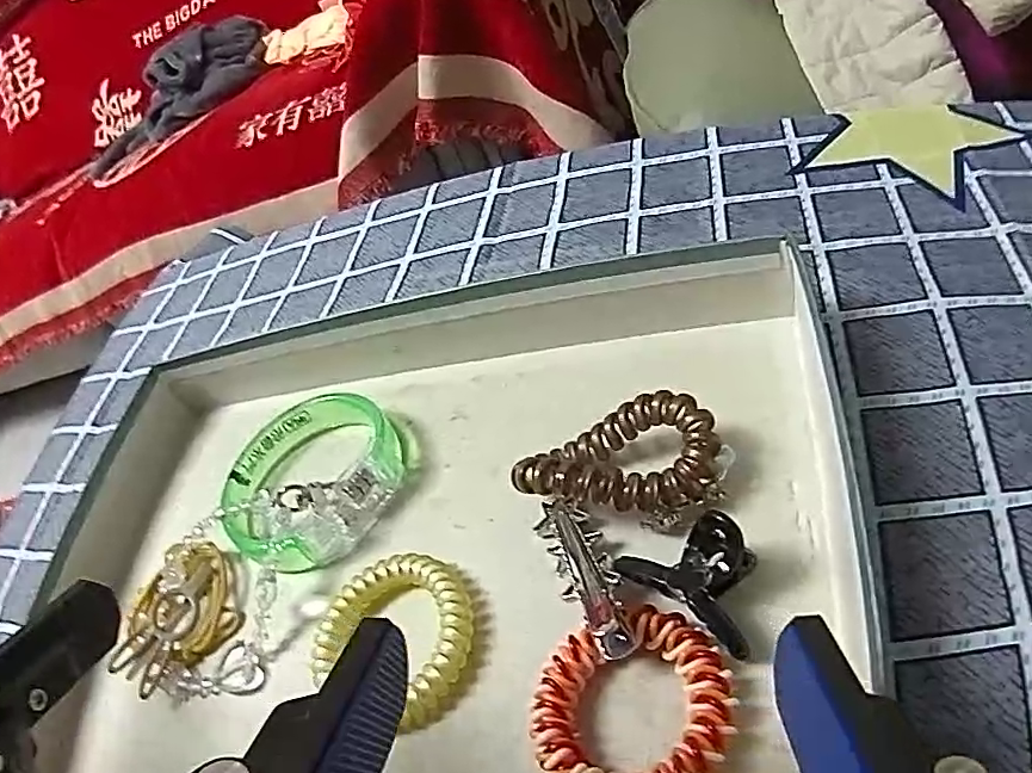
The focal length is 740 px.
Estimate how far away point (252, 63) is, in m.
1.13
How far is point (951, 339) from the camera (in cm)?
23.3
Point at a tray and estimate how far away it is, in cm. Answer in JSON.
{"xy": [490, 372], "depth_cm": 28.2}
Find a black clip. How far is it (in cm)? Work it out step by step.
Pixel: (716, 556)
Edges: (686, 604), (739, 528)
Span in pixels = √((739 − 686)² + (604 − 528)²) = 93 px
Physical span ≈ 2.4 cm
Depth = focal length × physical span / span in pixels = 740 × 2.4 / 93 = 19.1 cm
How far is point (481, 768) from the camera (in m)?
0.18
